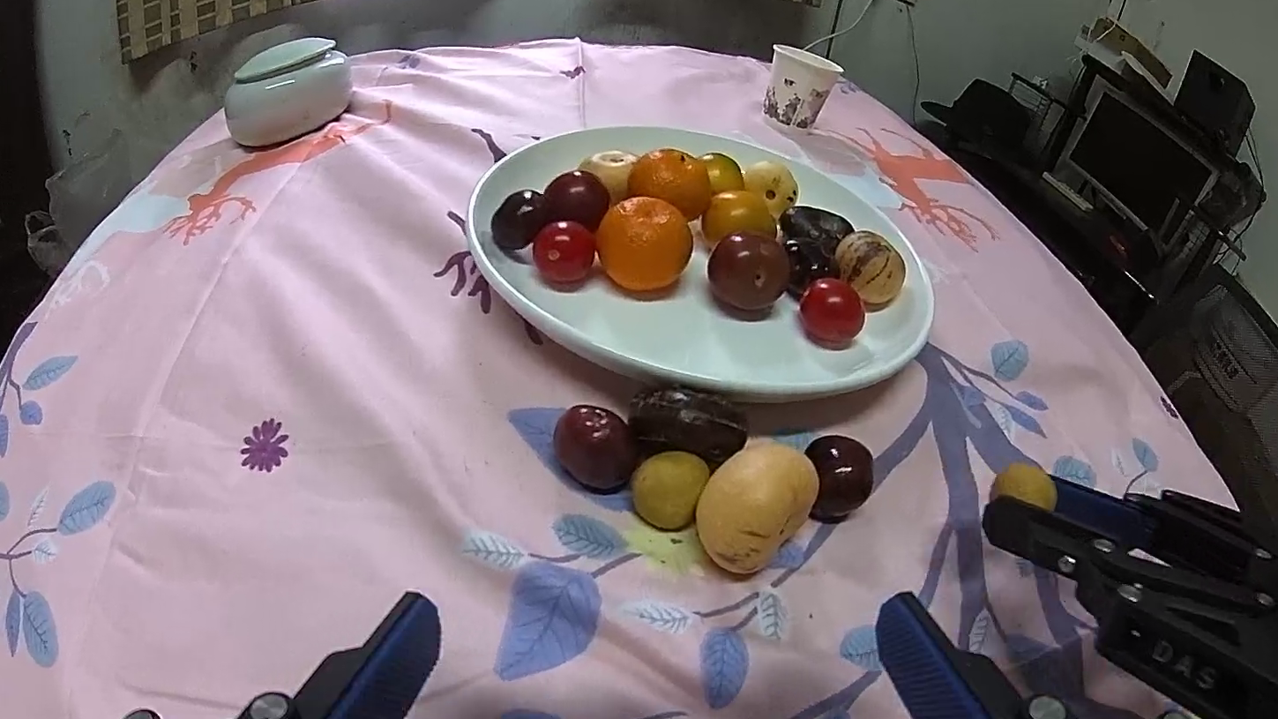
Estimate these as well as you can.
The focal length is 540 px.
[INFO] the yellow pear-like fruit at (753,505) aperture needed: 46 millimeters.
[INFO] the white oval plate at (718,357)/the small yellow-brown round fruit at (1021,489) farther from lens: The white oval plate.
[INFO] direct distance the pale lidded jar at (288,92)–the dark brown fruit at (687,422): 488 millimeters.
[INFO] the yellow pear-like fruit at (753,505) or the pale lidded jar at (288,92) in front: The yellow pear-like fruit.
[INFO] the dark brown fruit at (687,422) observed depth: 191 millimeters.
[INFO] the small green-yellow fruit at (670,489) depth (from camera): 185 millimeters.
